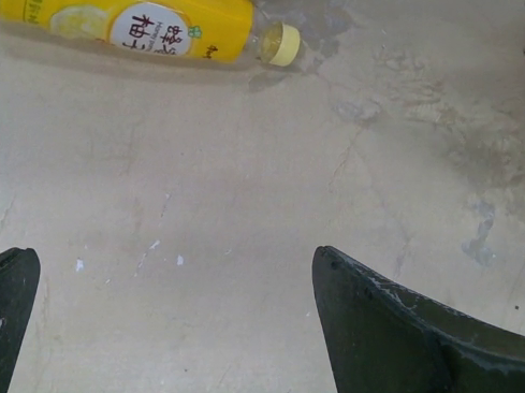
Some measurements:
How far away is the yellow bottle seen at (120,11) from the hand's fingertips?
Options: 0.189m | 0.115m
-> 0.189m
